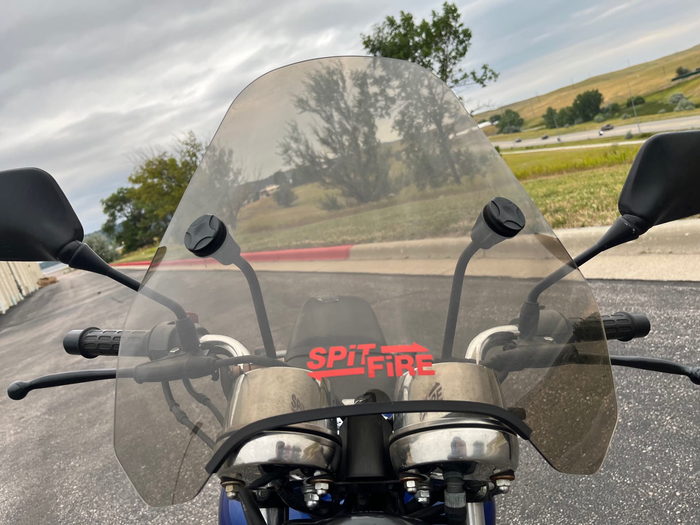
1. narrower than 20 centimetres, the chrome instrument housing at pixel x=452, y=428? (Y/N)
Y
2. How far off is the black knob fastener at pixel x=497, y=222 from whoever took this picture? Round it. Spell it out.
fifty-nine centimetres
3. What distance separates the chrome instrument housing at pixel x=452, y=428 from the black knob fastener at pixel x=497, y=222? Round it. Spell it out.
twenty centimetres
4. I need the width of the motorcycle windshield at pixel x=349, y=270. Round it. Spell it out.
forty-five centimetres
